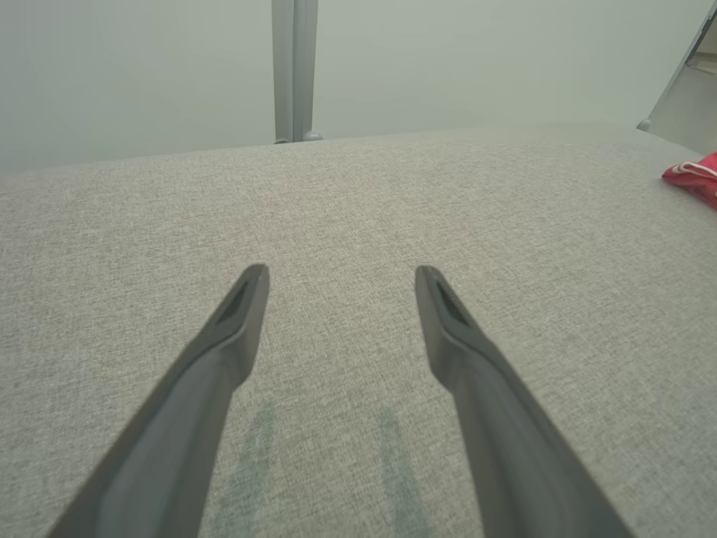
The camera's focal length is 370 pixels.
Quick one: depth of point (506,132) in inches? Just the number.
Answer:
15.3
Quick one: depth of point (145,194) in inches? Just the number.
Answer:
8.9
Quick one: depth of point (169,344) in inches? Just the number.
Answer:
5.9
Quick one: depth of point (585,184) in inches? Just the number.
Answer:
12.5
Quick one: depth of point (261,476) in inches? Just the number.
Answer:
4.8
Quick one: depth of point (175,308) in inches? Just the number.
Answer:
6.4
